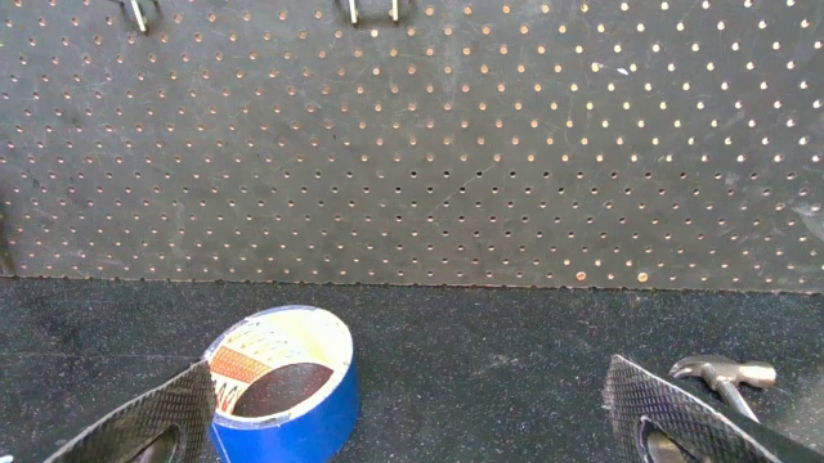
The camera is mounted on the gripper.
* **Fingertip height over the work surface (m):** 0.154
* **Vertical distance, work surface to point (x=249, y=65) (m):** 0.184
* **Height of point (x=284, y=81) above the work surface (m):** 0.172
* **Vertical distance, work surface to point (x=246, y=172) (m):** 0.105
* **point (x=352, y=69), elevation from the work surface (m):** 0.180
